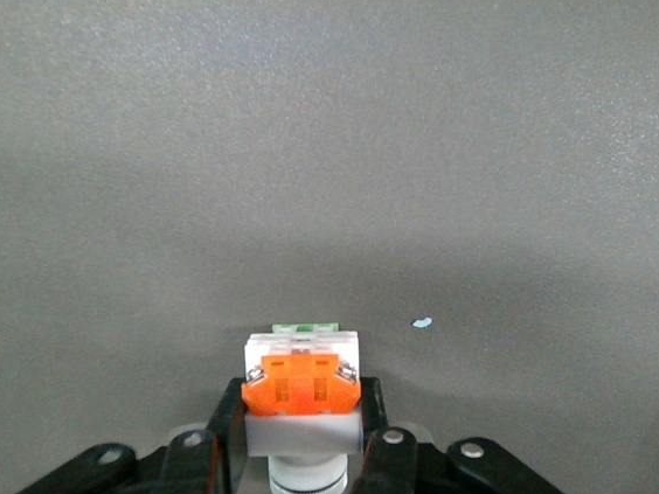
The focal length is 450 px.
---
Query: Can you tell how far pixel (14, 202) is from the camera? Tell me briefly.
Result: Pixel (14, 202) appears at a camera distance of 157 mm.
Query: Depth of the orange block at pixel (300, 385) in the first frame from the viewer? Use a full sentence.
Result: Relative to the camera, the orange block at pixel (300, 385) in the first frame sits at a depth of 136 mm.
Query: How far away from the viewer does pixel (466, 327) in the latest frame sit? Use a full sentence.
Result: The camera sees pixel (466, 327) in the latest frame at a depth of 165 mm.
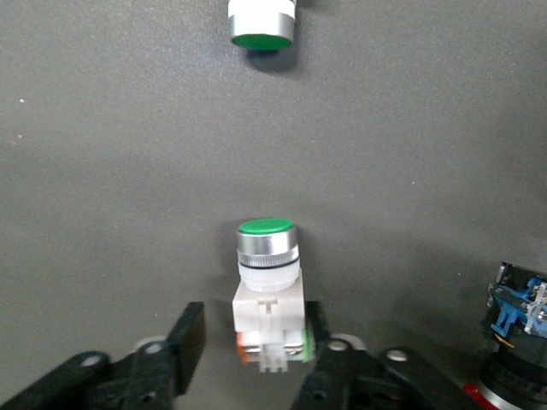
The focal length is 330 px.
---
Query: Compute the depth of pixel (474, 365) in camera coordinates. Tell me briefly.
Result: Looking through the camera, pixel (474, 365) is about 177 mm away.
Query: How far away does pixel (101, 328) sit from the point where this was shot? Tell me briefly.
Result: The depth at pixel (101, 328) is 181 mm.
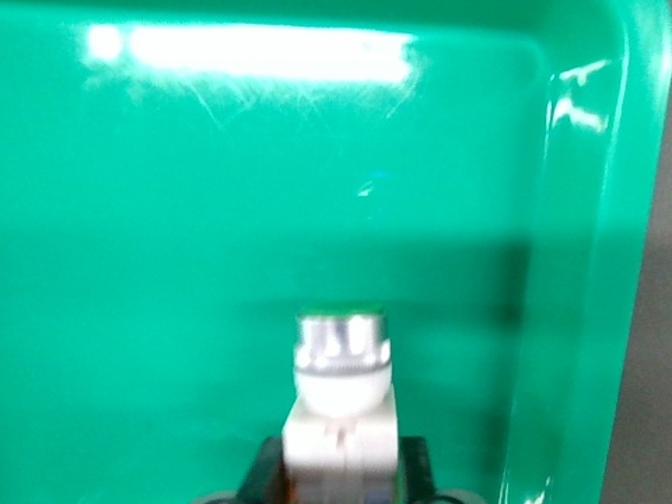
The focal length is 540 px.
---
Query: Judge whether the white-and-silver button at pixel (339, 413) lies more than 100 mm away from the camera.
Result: yes
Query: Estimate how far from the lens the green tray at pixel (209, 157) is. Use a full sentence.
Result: The green tray at pixel (209, 157) sits 184 mm from the camera.
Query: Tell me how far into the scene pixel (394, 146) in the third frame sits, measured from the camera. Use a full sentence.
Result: Pixel (394, 146) in the third frame sits 177 mm from the camera.
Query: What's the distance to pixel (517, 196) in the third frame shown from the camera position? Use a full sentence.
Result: Pixel (517, 196) in the third frame shown is at a depth of 175 mm.
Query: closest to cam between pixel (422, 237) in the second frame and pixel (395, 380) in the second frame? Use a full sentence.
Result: Out of pixel (422, 237) in the second frame and pixel (395, 380) in the second frame, closest to the camera is pixel (395, 380) in the second frame.
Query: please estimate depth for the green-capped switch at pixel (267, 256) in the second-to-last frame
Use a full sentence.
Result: Relative to the camera, the green-capped switch at pixel (267, 256) in the second-to-last frame sits at a depth of 141 mm.
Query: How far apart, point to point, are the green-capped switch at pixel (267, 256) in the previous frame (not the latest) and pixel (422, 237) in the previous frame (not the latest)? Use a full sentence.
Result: The green-capped switch at pixel (267, 256) in the previous frame (not the latest) and pixel (422, 237) in the previous frame (not the latest) sit about 82 mm from each other.
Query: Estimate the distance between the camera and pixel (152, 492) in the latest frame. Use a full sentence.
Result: From where the picture was taken, pixel (152, 492) in the latest frame is about 209 mm away.
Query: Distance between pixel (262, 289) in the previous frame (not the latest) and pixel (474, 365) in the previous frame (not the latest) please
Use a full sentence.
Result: The real-world distance between pixel (262, 289) in the previous frame (not the latest) and pixel (474, 365) in the previous frame (not the latest) is approximately 129 mm.
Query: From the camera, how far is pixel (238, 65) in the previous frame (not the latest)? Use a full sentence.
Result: Pixel (238, 65) in the previous frame (not the latest) sits 154 mm from the camera.
